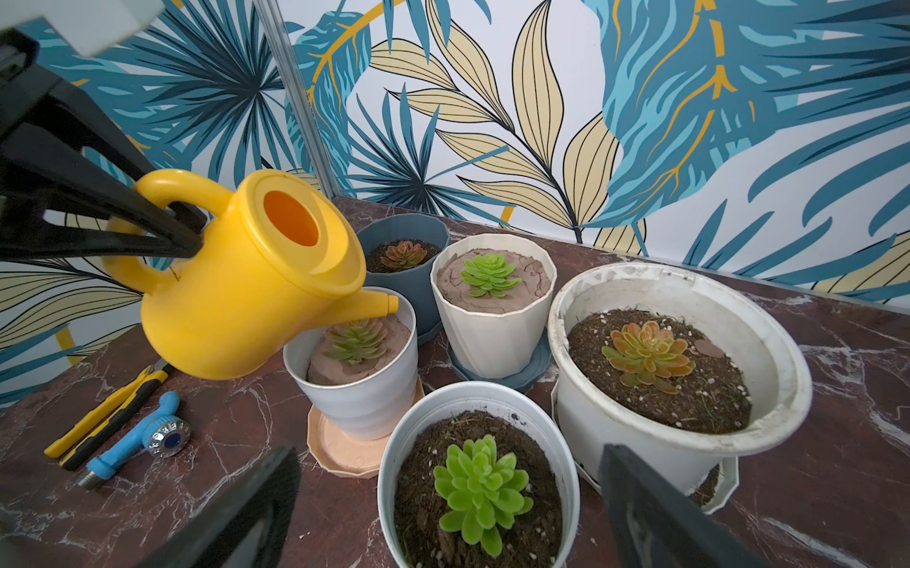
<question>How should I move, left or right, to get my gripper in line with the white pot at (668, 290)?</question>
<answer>right</answer>
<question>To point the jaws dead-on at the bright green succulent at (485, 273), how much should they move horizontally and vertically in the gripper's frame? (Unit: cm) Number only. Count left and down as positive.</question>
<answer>[-3.9, +6.3]</answer>
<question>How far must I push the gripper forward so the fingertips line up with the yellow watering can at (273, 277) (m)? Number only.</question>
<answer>0.102</answer>
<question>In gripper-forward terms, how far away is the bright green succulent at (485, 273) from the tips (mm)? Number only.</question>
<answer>255</answer>
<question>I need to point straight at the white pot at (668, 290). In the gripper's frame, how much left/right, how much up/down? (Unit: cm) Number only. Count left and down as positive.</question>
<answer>[-20.6, +5.5]</answer>
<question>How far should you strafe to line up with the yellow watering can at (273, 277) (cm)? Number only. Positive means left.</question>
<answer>+10.2</answer>
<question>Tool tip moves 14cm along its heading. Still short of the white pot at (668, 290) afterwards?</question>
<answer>Yes.</answer>
